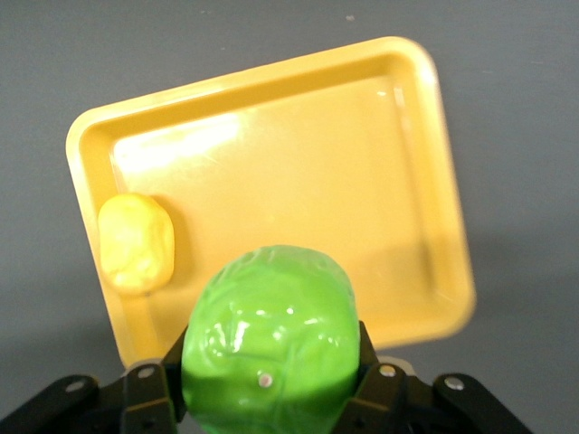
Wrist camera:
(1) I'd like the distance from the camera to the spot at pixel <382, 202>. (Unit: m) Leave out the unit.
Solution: 0.328
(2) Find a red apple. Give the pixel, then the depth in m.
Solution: no red apple visible
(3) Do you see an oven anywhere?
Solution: no
